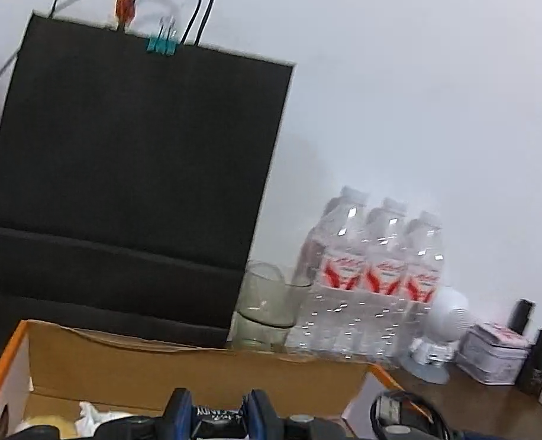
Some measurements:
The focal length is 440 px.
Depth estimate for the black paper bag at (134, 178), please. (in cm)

38.6

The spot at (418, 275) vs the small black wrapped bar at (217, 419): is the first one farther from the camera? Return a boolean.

True

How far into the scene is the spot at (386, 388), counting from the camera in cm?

38.6

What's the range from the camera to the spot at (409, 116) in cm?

57.6

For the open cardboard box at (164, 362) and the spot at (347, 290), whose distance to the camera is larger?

spot at (347, 290)

